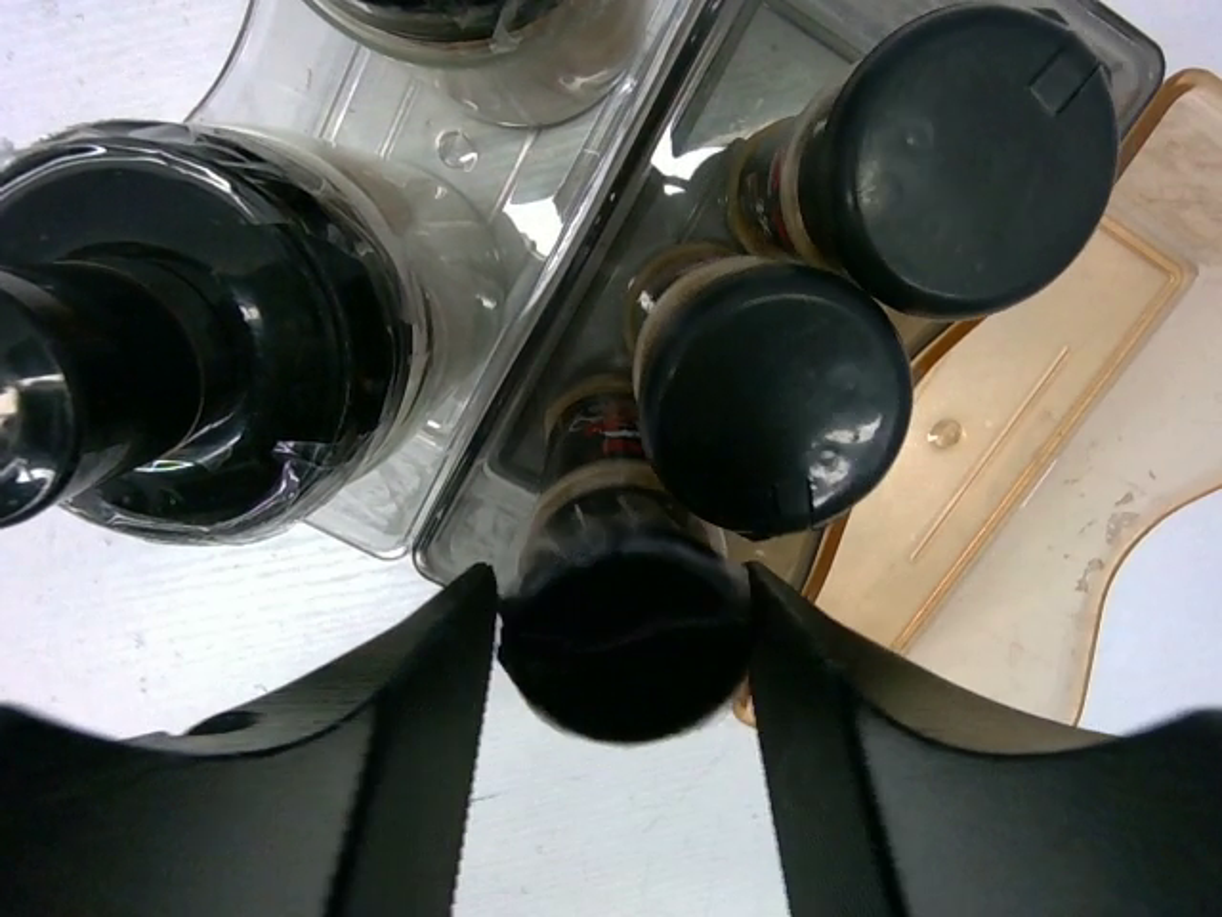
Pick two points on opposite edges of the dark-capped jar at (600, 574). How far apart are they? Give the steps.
True size ≈ 3.5 cm
Endpoints: (503, 635), (695, 517)
Apparent size = √((695 − 503)² + (635 − 517)²) = 225 px
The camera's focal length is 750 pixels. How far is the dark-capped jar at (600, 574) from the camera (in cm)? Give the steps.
Depth = focal length × true size ÷ apparent size = 750 × 3.5 ÷ 225 = 11.7 cm
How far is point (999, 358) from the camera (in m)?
0.217
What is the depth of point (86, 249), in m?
0.089
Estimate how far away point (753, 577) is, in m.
0.139
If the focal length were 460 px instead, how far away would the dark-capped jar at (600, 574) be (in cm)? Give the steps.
Depth = focal length × true size ÷ apparent size = 460 × 3.5 ÷ 225 = 7.2 cm
